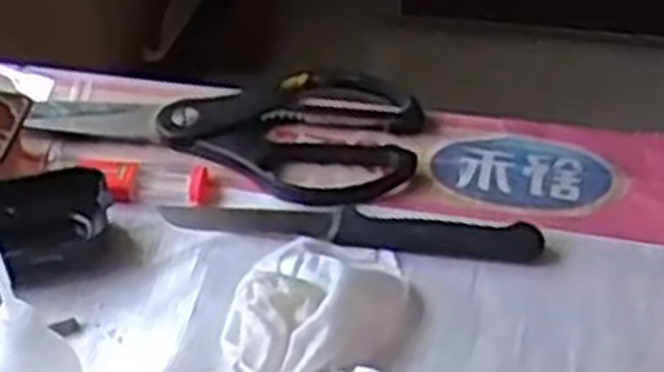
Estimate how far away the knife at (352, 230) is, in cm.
51.6
